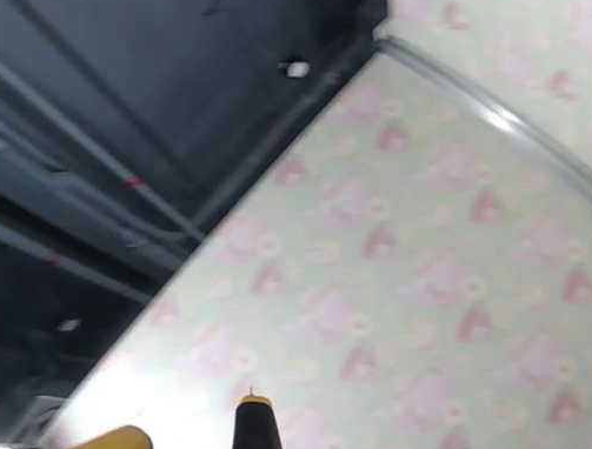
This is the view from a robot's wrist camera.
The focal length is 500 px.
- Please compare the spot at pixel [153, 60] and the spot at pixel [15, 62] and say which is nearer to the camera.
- Of the two, the spot at pixel [153, 60] and the spot at pixel [15, 62], the one nearest the camera is the spot at pixel [15, 62].
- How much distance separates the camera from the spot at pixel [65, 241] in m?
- In camera coordinates, the spot at pixel [65, 241] has a depth of 2.42 m.
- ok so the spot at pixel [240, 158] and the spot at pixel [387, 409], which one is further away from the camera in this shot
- Ranking the spot at pixel [240, 158] and the spot at pixel [387, 409] by depth, the farther comes out as the spot at pixel [240, 158].
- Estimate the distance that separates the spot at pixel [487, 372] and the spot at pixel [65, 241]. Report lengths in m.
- From the spot at pixel [487, 372] to the spot at pixel [65, 241] it is 2.30 m.
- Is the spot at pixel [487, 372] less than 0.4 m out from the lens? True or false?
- False
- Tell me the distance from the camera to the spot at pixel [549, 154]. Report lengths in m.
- In this image, the depth of the spot at pixel [549, 154] is roughly 0.75 m.
